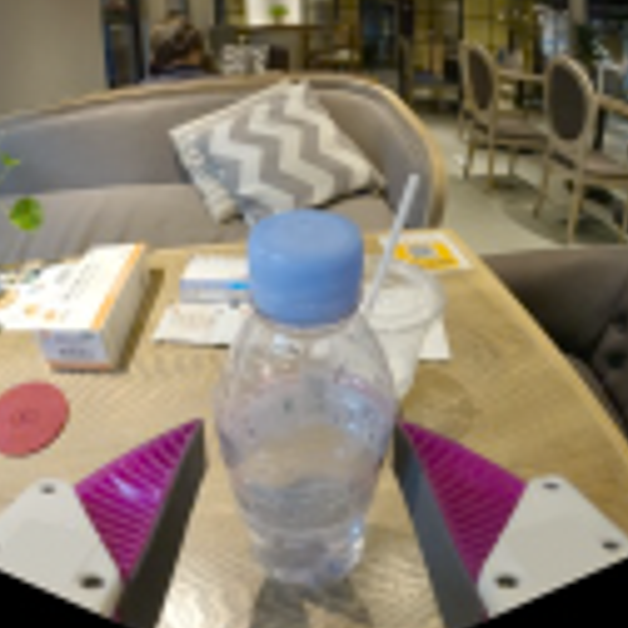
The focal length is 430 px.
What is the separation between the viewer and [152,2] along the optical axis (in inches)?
138.41

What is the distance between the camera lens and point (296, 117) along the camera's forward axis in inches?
45.73

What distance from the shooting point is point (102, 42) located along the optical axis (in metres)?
2.697

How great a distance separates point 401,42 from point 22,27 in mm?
4909

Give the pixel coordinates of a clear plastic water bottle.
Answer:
(301, 431)

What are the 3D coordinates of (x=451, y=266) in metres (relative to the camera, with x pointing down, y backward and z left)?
(-0.057, -0.527, -0.172)

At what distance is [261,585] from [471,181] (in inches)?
123.19

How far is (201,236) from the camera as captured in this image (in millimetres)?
1099

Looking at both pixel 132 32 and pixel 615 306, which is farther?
pixel 132 32

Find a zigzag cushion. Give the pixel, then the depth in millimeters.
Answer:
[276, 152], 1126 millimeters

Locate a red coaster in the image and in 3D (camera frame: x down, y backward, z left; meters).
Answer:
(27, 421), at (0.102, -0.313, 0.248)

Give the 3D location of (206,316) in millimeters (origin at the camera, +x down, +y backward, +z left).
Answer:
(4, -441, 110)

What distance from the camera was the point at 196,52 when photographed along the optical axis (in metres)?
1.436

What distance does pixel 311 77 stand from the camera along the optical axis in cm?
131.1

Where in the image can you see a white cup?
[406,321]

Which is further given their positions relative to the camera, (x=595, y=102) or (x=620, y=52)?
(x=620, y=52)

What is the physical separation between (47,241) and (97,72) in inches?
99.03

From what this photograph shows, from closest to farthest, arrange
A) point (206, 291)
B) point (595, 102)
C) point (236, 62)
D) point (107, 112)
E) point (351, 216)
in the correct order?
point (206, 291)
point (351, 216)
point (107, 112)
point (595, 102)
point (236, 62)

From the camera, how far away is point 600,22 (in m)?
4.318

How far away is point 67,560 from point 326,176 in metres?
1.163

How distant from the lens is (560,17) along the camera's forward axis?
4.575 meters
